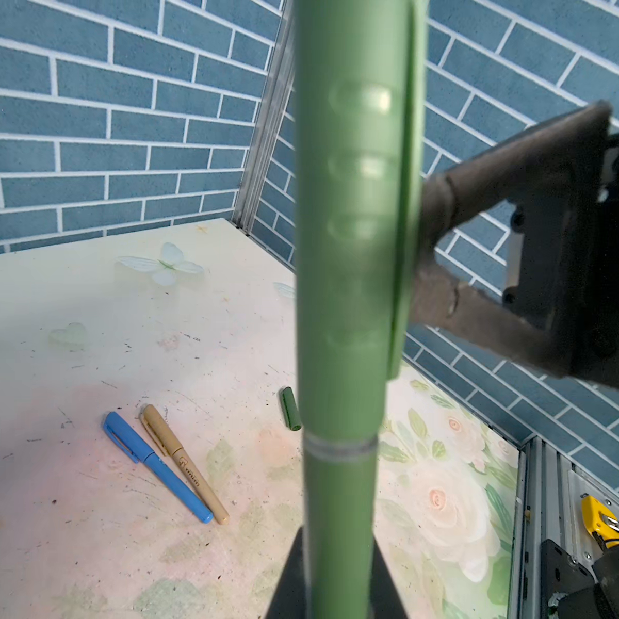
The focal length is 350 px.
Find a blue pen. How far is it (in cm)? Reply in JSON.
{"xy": [119, 430], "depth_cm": 32.4}
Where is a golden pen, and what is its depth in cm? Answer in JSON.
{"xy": [157, 428], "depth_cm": 34.1}
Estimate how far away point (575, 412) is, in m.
0.58
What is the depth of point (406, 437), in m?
0.49
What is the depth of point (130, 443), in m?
0.32
